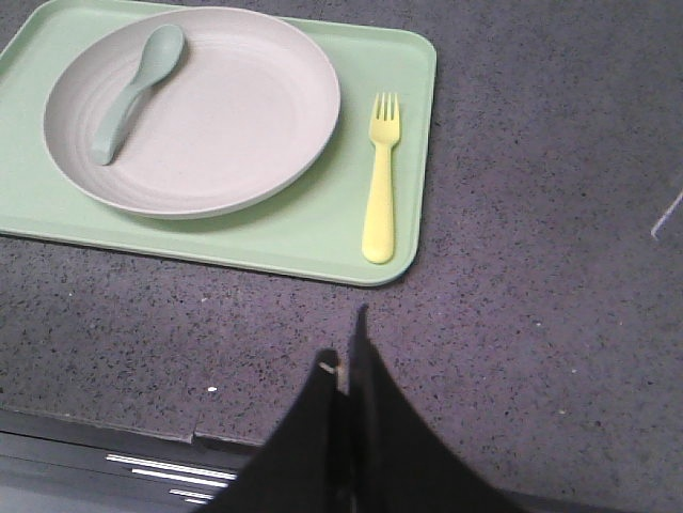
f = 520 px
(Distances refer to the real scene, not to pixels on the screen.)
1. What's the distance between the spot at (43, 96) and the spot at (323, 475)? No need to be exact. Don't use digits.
nineteen inches
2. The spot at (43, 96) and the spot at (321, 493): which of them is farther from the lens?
the spot at (43, 96)
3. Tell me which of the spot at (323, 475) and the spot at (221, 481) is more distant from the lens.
the spot at (221, 481)
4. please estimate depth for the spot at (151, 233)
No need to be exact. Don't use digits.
fifteen inches
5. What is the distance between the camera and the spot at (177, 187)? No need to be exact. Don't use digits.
sixteen inches
